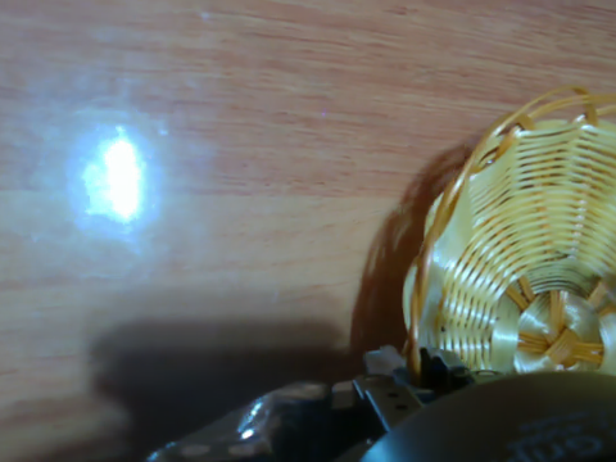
Is point (362, 320) less than 0.5 meters away from where the picture was taken? (yes/no)

Yes.

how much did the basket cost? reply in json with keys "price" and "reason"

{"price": null, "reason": "can't tell the price from a photo"}

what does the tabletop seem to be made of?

it looks like wood, or something with a wood finish.

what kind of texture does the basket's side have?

it has a woven texture, with thin strands going over and under each other.

Measure the straight-line distance from point (184, 401) to the spot at (557, 257).

~0.162 meters.

What's the distance from my viewpoint to the spot at (557, 257)?

~0.242 meters.

